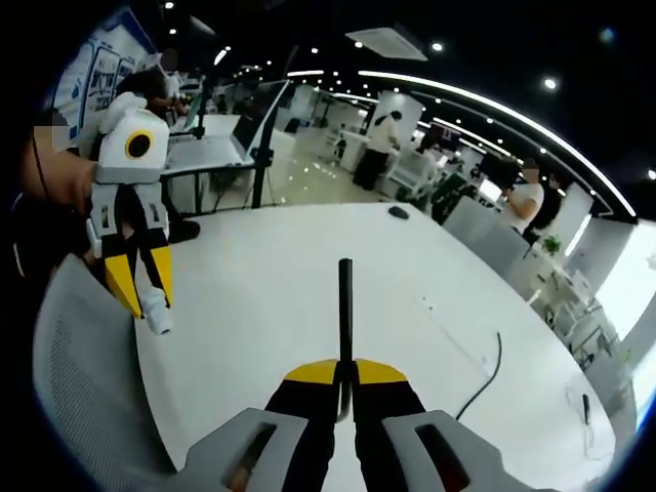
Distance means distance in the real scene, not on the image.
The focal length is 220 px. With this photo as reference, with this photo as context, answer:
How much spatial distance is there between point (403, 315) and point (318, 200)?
248.1 centimetres

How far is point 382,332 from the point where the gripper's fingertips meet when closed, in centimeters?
30.4

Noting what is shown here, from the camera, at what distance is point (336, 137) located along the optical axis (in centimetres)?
422.6

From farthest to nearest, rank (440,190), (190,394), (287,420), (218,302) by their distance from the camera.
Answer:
(440,190), (218,302), (190,394), (287,420)

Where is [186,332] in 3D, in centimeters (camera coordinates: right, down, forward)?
(-24.3, 12.5, 27.0)

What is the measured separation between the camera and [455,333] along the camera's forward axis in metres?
0.45

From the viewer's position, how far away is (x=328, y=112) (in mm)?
4868

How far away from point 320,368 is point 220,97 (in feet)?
19.95

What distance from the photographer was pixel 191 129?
0.97m

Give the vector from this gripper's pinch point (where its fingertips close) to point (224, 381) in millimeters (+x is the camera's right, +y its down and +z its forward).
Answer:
(-163, 118, 113)

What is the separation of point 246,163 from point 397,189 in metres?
3.23

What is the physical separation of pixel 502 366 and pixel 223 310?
0.66m

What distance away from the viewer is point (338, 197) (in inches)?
119.35

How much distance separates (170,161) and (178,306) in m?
0.42

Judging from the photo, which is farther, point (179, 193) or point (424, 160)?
point (424, 160)

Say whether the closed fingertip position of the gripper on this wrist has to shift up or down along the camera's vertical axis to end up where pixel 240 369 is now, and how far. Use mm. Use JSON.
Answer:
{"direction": "down", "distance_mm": 107}

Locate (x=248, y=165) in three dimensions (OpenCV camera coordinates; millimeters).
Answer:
(-242, -243, 520)

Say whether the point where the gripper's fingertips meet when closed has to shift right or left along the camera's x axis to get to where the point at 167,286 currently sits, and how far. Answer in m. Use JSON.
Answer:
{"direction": "left", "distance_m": 0.133}

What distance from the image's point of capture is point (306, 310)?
1.295 feet

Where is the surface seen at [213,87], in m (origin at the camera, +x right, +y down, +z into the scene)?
(-3.013, -4.073, 3.438)

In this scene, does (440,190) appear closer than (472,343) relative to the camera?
No

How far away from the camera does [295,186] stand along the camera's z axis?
291.9 cm

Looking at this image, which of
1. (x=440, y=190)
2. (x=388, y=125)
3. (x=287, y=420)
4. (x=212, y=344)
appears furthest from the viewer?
(x=388, y=125)

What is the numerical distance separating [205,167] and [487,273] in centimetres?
110.1

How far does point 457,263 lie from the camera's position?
0.75 meters

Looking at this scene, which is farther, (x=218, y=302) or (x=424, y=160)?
(x=424, y=160)

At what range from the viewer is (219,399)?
0.704 feet
